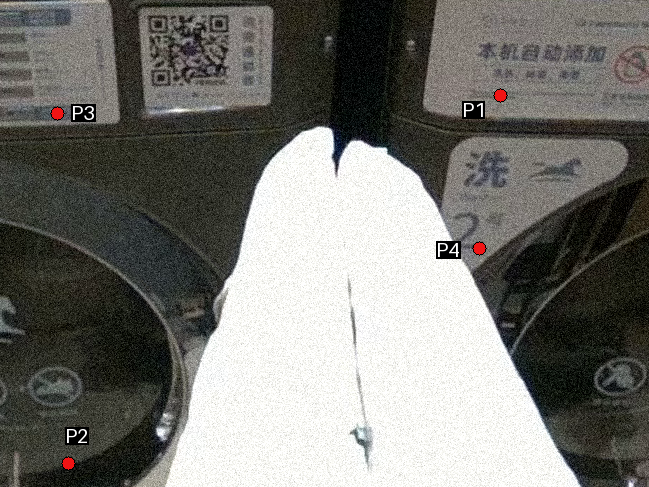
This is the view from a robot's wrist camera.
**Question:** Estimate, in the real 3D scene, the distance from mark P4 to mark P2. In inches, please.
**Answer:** 20.1

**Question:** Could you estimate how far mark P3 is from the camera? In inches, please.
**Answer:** 27.9

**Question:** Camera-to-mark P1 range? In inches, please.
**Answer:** 29.6

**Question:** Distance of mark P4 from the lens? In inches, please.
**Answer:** 33.4

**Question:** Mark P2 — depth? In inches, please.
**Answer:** 39.6

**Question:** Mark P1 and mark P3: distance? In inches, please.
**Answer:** 13.8

